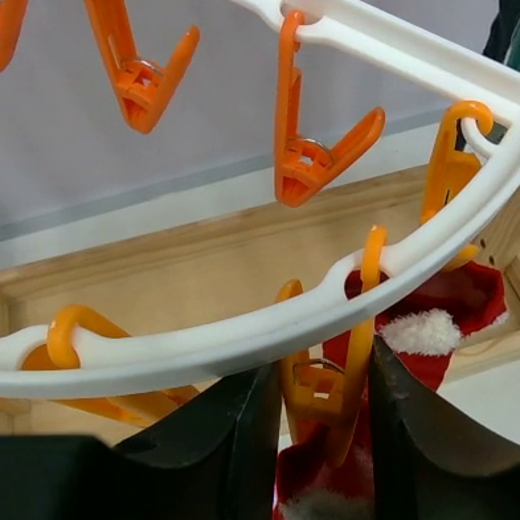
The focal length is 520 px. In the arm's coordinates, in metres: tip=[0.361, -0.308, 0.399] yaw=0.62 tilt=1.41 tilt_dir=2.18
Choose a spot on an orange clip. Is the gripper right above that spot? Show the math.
Orange clip: at (324, 383)
Going straight down, the gripper lands at: (321, 349)
Error right in the image ≈ 0.001 m
Error up in the image ≈ -0.013 m
Image right, in the arm's axes = (cos(yaw), sin(yaw)) = (cos(0.62), sin(0.62)) = (0.814, 0.581)
Image up, in the arm's axes = (-sin(yaw), cos(yaw)) = (-0.581, 0.814)
Move = error right * image right + error up * image up = 0.001 * (0.814, 0.581) + (-0.013) * (-0.581, 0.814) = (0.008, -0.010) m
New position = tip + move = (0.361, -0.308) + (0.008, -0.010) = (0.369, -0.318) m
Distance to move = sqrt(0.008^2 + (-0.010)^2) = 0.013 m
Lined up (within 0.02 m)? 0.013 < 0.02, so yes
